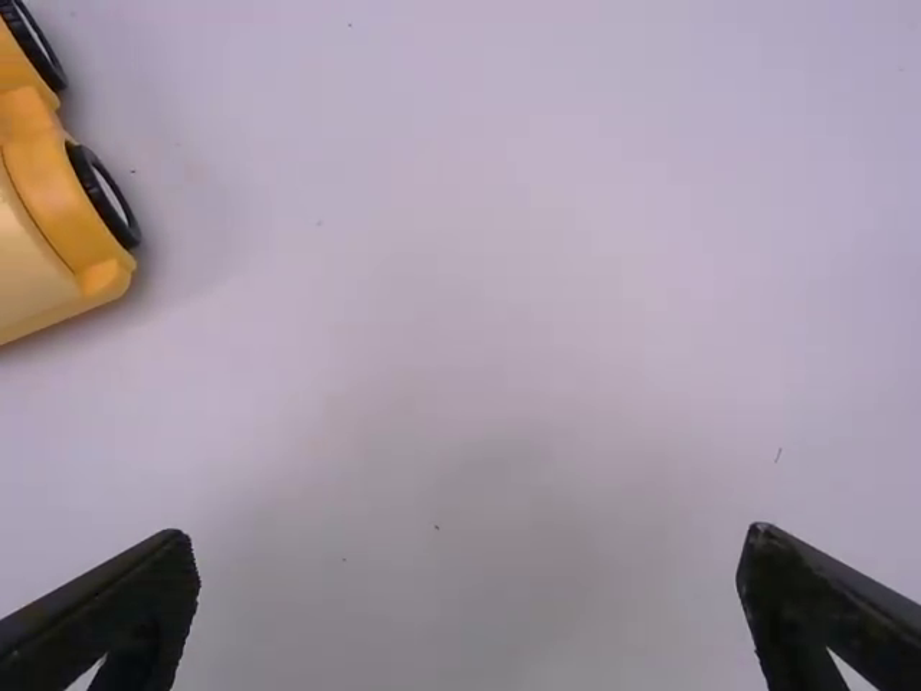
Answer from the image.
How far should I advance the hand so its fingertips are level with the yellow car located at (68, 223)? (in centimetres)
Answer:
5.8 cm.
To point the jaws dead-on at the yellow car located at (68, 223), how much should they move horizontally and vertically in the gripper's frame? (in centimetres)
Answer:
9.2 cm left, 4.3 cm up.
